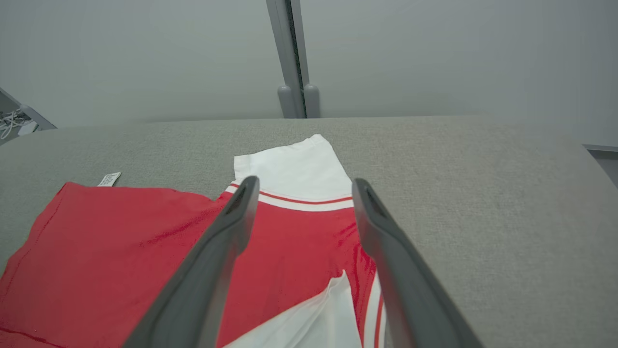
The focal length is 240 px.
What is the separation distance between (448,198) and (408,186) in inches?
1.71

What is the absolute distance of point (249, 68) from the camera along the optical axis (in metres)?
0.59

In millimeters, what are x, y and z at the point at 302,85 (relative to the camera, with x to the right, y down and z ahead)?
(-12, -222, 619)

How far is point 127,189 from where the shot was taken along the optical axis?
0.31 metres

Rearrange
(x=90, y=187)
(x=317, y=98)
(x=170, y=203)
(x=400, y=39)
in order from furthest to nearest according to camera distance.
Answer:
1. (x=317, y=98)
2. (x=400, y=39)
3. (x=90, y=187)
4. (x=170, y=203)

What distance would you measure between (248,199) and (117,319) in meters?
0.24

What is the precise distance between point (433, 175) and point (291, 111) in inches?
18.89

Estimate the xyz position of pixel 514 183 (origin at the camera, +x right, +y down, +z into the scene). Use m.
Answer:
(0.234, 0.015, 0.259)

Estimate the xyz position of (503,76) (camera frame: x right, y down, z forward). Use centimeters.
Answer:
(44.6, -21.3, 51.9)

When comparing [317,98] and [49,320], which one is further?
[317,98]

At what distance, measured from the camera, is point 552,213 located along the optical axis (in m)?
0.23

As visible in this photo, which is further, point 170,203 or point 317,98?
point 317,98

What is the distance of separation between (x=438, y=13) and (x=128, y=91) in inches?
32.24

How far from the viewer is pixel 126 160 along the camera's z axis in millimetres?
356

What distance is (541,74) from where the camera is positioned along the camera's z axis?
500 millimetres

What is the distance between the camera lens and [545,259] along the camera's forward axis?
0.21 m

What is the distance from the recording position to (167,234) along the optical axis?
263 mm

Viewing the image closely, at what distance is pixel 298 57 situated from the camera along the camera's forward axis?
56.7 cm

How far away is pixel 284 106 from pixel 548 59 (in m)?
0.61

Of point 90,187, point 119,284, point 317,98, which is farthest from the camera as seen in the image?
point 317,98

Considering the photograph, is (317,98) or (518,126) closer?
(518,126)

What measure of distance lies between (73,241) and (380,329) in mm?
358

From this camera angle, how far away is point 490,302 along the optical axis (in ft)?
0.65
